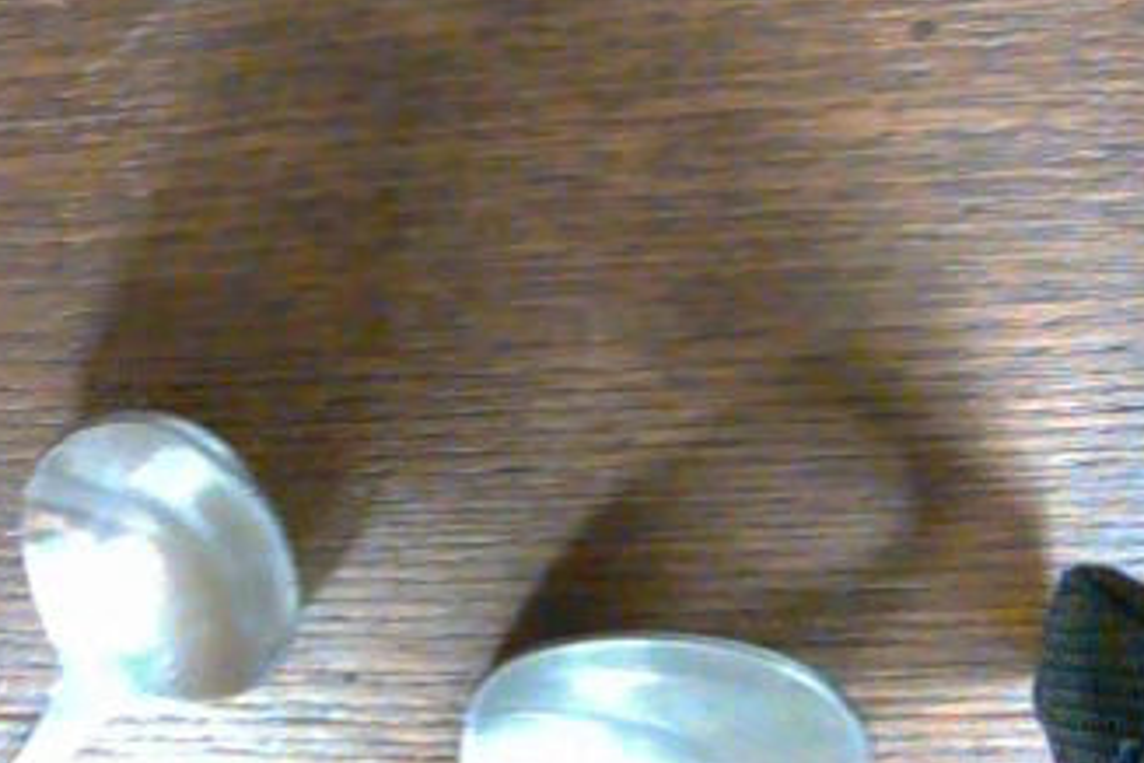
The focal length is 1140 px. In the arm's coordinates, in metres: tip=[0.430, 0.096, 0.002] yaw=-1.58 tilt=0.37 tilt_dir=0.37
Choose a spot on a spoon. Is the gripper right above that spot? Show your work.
Spoon: pixel (662, 743)
Spot straight below the gripper: (519, 588)
Offset right in the picture ≈ 0.013 m
Offset up in the picture ≈ -0.008 m
Picture right, in the arm's axes = (cos(yaw), sin(yaw)) = (cos(-1.58), sin(-1.58)) = (-0.009, -1.000)
Picture up, in the arm's axes = (-sin(yaw), cos(yaw)) = (1.000, -0.009)
Move = offset right * picture right + offset up * picture up = 0.013 * (-0.009, -1.000) + (-0.008) * (1.000, -0.009) = (-0.008, -0.013) m
Goal = tip + move = (0.430, 0.096) + (-0.008, -0.013) = (0.422, 0.083) m
Distance to move = sqrt((-0.008)^2 + (-0.013)^2) = 0.015 m
Lined up (within 0.02 m)? 0.015 < 0.02, so yes
